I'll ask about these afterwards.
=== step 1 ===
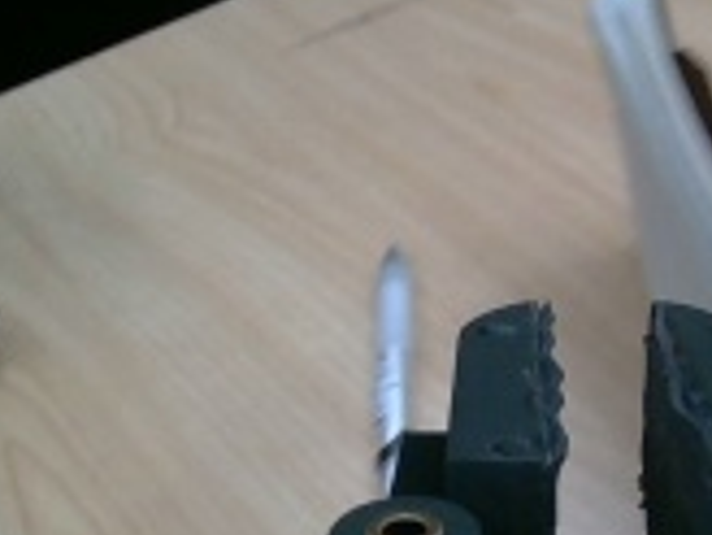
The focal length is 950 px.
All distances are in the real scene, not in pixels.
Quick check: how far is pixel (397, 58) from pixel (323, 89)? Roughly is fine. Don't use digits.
four centimetres
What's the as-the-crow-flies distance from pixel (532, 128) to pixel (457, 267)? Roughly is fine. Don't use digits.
eight centimetres
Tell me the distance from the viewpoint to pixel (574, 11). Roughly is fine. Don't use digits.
forty-four centimetres
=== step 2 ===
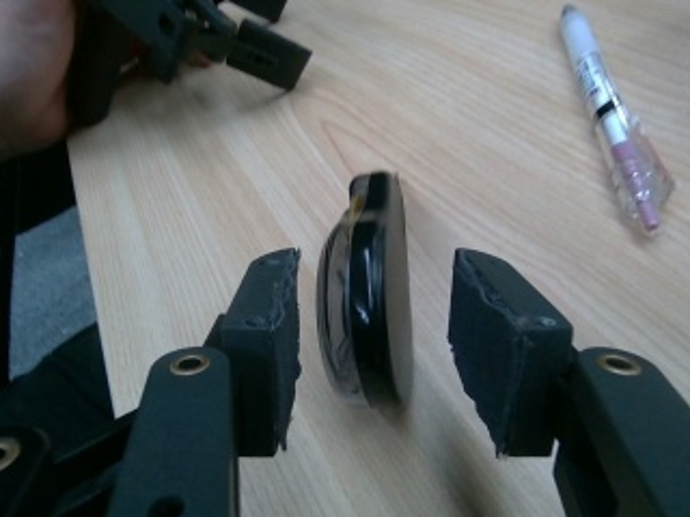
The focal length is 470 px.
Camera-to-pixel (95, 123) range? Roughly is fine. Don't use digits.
twenty-nine centimetres
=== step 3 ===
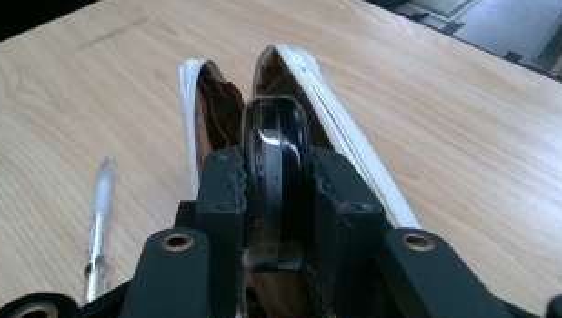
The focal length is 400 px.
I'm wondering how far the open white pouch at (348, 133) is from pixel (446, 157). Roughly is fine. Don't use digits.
seventeen centimetres
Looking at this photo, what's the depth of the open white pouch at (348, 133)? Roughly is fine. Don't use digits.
seventeen centimetres
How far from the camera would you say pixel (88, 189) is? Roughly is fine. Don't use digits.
twenty-seven centimetres
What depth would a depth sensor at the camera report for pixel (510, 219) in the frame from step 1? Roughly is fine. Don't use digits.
thirty-three centimetres
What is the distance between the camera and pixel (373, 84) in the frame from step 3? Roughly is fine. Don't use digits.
thirty-six centimetres
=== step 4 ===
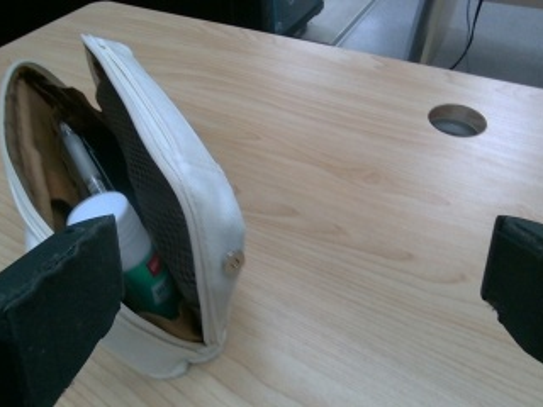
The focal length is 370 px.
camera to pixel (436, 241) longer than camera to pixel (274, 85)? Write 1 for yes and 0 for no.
0
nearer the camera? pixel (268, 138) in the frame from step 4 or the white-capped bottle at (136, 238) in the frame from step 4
the white-capped bottle at (136, 238) in the frame from step 4
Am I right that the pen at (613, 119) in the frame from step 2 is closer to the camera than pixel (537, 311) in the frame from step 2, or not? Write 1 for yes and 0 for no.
0
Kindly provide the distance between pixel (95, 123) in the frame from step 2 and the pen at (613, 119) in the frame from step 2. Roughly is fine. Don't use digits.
twenty-eight centimetres
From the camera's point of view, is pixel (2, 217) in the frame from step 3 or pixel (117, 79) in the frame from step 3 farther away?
pixel (117, 79) in the frame from step 3
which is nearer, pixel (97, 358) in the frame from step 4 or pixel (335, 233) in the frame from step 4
pixel (97, 358) in the frame from step 4
